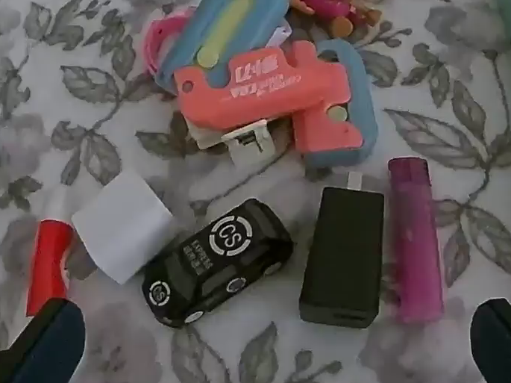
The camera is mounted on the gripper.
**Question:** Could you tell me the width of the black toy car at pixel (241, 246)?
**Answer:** 3.2 cm

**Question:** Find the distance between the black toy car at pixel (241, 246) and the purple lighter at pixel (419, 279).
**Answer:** 8.1 cm

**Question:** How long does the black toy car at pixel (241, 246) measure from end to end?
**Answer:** 7.2 cm

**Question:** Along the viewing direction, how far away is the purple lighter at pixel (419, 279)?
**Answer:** 19.5 cm

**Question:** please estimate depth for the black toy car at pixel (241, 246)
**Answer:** 19.2 cm

